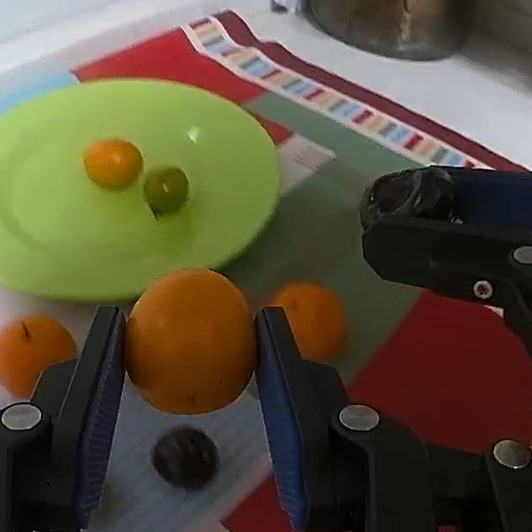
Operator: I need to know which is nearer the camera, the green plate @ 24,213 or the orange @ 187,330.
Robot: The orange.
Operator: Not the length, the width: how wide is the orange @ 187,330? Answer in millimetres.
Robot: 29 mm.
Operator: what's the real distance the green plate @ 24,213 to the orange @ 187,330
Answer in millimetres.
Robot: 229 mm.
